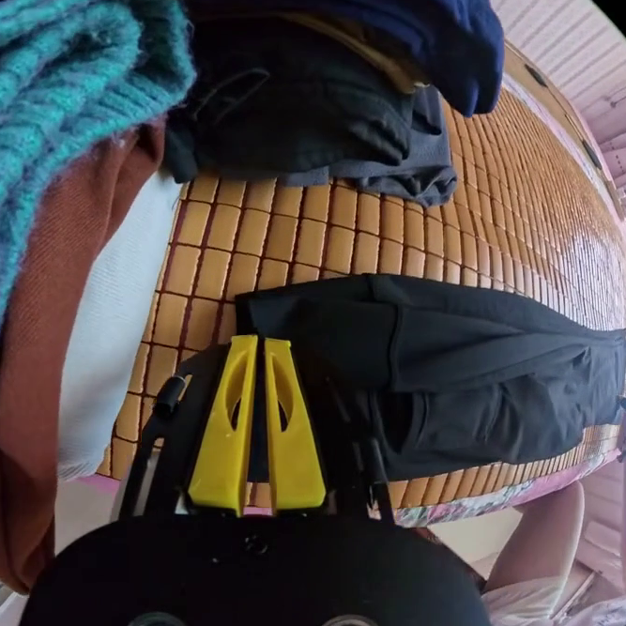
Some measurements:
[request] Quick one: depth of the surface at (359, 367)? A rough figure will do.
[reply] It's 20 cm away.
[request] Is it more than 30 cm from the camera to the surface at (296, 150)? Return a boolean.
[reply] false
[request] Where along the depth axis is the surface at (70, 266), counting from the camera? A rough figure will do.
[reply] The surface at (70, 266) sits about 6 cm away.
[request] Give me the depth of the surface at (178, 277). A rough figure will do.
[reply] 19 cm from the camera.
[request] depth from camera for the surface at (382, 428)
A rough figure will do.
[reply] Approximately 21 cm.
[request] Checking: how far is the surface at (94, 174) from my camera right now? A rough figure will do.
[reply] The depth is 6 cm.
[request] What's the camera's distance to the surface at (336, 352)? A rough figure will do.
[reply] The surface at (336, 352) sits about 20 cm away.
